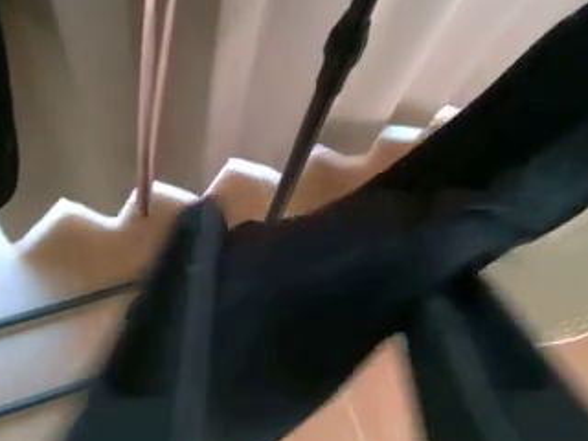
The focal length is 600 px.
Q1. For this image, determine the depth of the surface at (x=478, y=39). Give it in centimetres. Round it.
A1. ~113 cm.

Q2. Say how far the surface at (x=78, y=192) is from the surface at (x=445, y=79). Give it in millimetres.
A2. ~771 mm.

